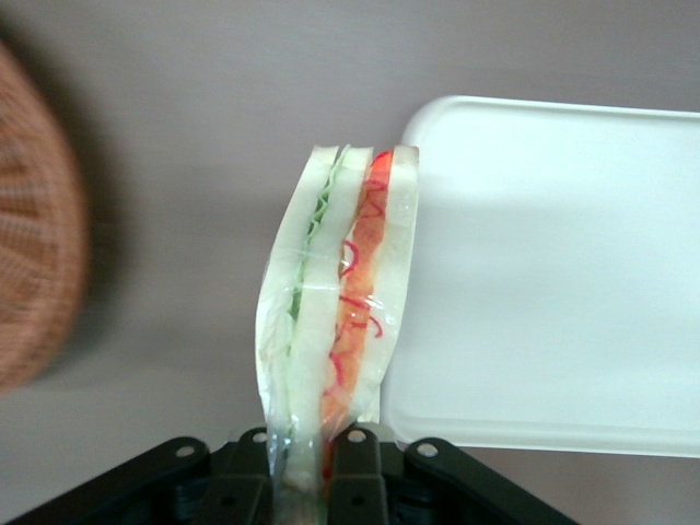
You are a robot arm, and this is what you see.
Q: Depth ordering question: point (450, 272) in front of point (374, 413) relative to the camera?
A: no
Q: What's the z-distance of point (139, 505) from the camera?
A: 0.096 metres from the camera.
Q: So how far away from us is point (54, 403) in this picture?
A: Maybe 0.347 metres.
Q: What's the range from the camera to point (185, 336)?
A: Estimated at 0.328 metres.
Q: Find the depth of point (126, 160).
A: 0.287 metres from the camera.
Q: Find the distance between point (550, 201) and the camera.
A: Maybe 0.295 metres.
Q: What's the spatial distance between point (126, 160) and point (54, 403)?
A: Around 0.215 metres, point to point.
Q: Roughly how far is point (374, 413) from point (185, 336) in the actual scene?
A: roughly 0.229 metres
